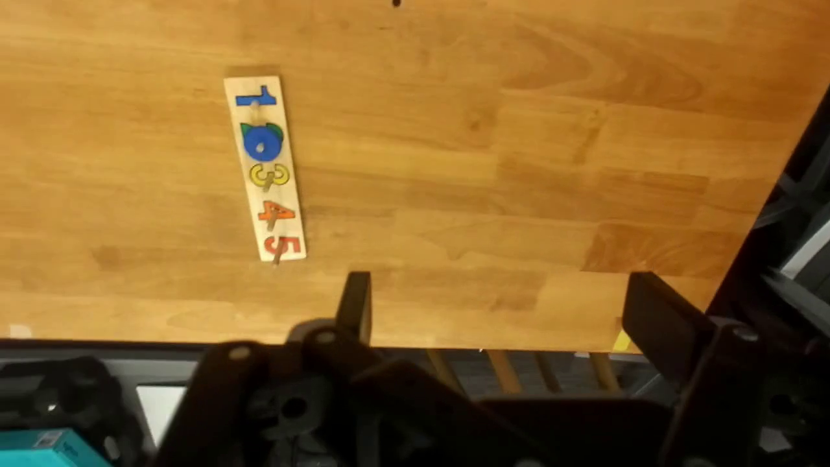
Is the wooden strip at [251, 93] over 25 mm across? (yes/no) yes
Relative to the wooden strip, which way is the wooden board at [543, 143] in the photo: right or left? right
